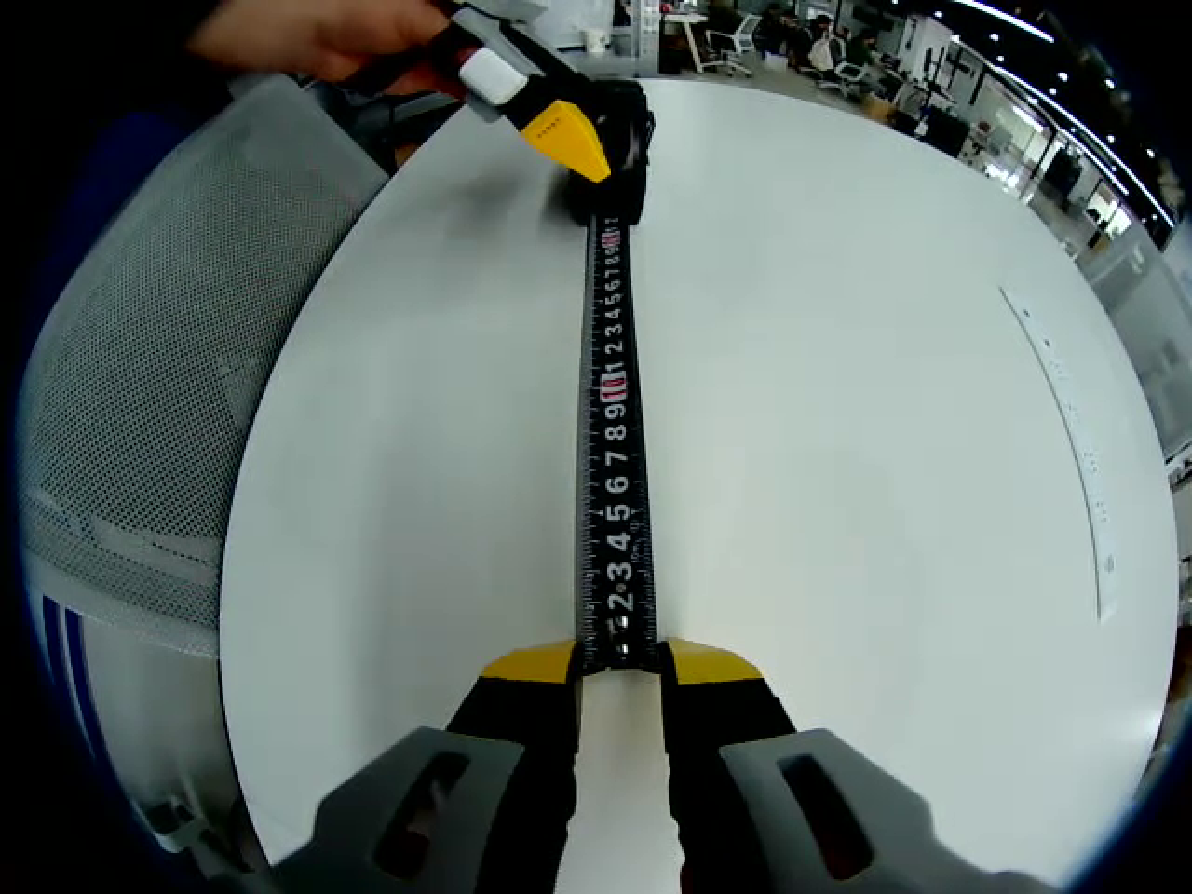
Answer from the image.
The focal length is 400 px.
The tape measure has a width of 2 centimetres.
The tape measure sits 11 centimetres from the camera.
